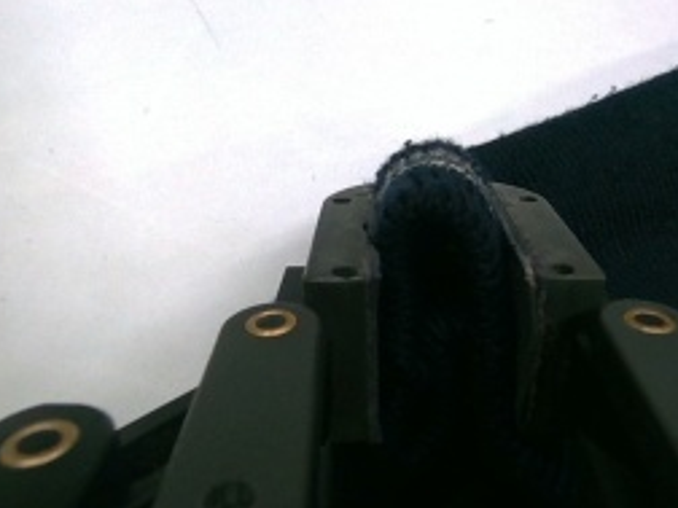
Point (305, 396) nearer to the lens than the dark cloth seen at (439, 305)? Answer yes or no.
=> Yes
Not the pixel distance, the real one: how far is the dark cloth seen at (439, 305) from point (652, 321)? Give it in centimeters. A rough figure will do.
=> Roughly 3 cm
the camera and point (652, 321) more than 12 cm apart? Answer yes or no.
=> No
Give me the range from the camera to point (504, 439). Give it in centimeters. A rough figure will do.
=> Roughly 9 cm
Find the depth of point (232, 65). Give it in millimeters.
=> Roughly 149 mm
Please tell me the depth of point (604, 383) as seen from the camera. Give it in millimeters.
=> Roughly 70 mm
